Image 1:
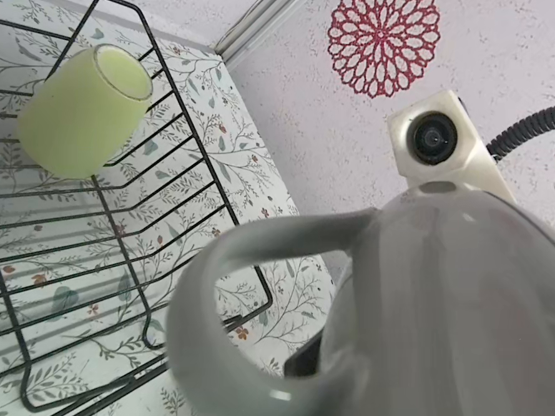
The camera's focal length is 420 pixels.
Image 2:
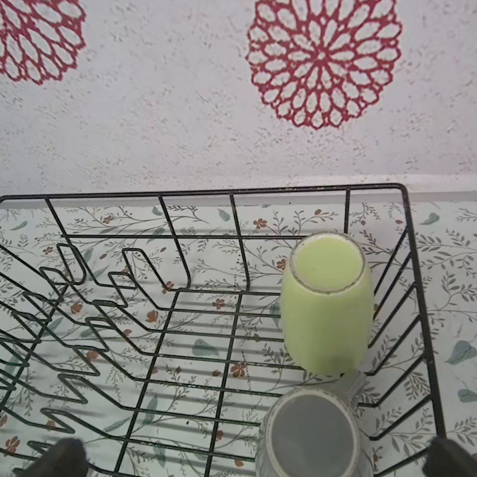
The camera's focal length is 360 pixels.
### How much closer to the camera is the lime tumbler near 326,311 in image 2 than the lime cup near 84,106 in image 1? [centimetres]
10

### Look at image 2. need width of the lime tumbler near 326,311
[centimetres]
7

